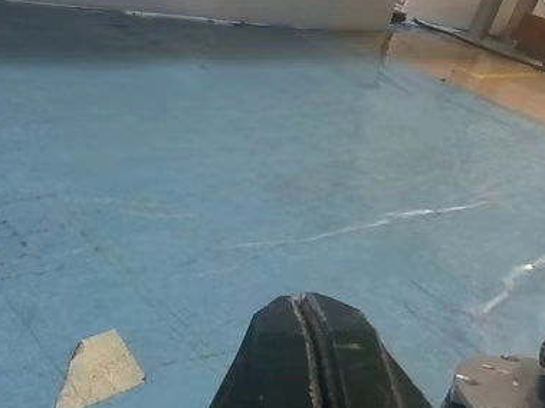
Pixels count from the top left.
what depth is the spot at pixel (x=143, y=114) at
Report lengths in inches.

Looks like 13.8 inches.

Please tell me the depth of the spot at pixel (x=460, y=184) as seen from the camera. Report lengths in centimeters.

The depth is 36.6 centimeters.

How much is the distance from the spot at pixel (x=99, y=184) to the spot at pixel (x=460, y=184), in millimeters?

That's roughly 224 millimeters.

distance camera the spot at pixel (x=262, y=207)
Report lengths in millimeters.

About 275 millimeters.

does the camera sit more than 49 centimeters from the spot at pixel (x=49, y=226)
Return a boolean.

false

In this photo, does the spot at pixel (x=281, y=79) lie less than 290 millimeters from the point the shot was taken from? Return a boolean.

false

